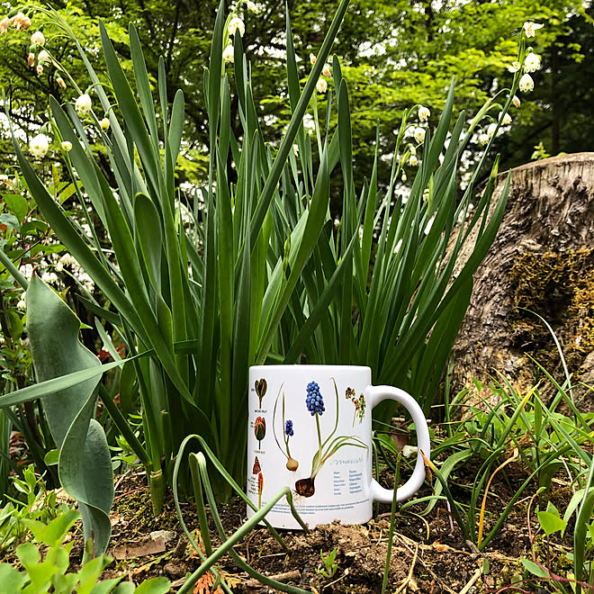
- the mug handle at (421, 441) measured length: 0.070 meters
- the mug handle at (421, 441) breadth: 0.044 meters
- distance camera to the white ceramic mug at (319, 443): 0.523 meters
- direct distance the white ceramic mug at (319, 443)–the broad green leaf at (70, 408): 0.149 meters
